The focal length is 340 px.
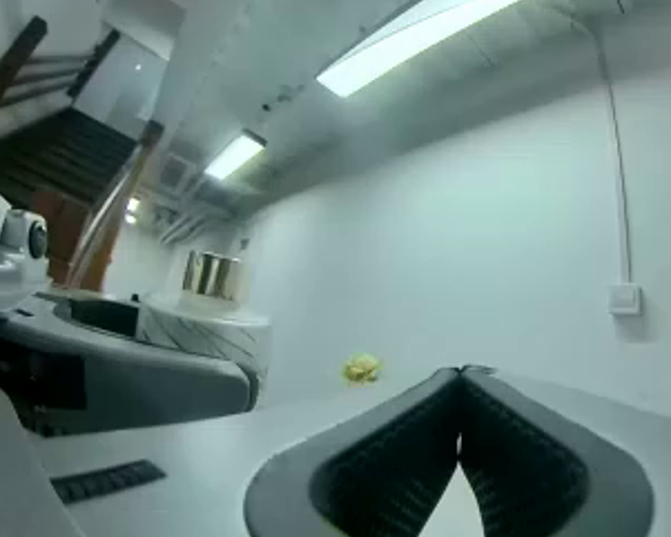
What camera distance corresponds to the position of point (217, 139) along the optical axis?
3.596 meters

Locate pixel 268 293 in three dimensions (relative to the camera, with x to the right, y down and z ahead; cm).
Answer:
(-55.3, 20.6, 298.9)

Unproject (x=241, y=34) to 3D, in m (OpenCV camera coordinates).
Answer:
(-0.705, -1.425, 1.926)

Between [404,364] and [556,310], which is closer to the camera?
[556,310]

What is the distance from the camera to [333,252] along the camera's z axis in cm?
224.7

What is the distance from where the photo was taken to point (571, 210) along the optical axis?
3.001 feet

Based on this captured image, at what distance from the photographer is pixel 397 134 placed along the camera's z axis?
2050 millimetres

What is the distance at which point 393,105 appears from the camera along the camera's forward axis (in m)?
2.134

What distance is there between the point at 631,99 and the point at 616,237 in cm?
55.1

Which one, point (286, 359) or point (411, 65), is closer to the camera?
point (411, 65)

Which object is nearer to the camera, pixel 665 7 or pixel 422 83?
pixel 665 7

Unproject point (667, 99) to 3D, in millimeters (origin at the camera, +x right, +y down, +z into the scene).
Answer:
(1060, -526, 639)

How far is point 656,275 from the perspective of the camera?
2.100ft

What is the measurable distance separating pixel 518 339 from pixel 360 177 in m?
1.621

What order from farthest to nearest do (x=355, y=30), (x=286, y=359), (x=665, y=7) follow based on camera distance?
(x=286, y=359) > (x=355, y=30) > (x=665, y=7)

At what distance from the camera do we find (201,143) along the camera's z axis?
151.53 inches

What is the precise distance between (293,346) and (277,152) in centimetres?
201.8

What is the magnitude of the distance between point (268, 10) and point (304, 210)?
5.201ft

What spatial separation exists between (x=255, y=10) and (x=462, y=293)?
192.1 centimetres

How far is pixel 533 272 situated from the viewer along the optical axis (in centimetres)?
99.7

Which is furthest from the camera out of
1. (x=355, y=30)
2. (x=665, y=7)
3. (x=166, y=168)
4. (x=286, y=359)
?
(x=166, y=168)

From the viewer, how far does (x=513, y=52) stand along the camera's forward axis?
1.316m

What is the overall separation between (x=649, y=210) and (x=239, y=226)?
181.81 inches
